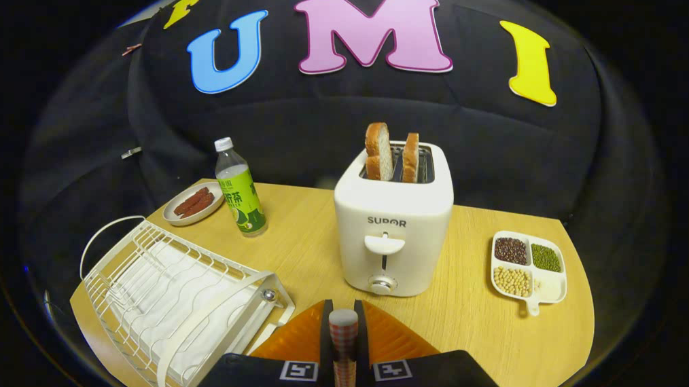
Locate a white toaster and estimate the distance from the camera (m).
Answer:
(391, 227), 0.197 m

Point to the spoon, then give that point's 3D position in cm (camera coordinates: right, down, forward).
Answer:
(344, 335), at (0.0, 7.6, 8.4)

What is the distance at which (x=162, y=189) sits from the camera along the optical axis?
0.76m

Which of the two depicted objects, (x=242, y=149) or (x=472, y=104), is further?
(x=242, y=149)

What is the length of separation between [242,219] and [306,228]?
0.409ft

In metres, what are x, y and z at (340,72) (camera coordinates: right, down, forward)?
(-0.011, -0.319, 0.441)

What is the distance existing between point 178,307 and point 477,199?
28.52 inches

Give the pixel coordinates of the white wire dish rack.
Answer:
(177, 294)

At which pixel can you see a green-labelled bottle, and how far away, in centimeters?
(240,190), 34.8 centimeters

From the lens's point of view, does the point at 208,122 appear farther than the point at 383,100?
Yes

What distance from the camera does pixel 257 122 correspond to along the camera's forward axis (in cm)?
55.9

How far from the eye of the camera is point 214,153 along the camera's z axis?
2.224ft

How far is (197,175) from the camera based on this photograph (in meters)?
0.76

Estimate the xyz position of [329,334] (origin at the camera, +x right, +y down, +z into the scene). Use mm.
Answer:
(-7, 78, 88)

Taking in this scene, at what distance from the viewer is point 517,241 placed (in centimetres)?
28.8

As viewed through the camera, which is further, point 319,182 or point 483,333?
point 319,182

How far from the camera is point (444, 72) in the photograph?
1.260ft

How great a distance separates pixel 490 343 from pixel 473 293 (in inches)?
3.62

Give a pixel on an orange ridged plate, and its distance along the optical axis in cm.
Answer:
(289, 342), 7.8 cm

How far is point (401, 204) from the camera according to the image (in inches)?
7.56

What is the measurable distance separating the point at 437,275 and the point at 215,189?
24.04 inches

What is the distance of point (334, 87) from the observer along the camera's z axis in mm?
465

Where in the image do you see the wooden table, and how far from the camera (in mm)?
(483, 342), 169 mm
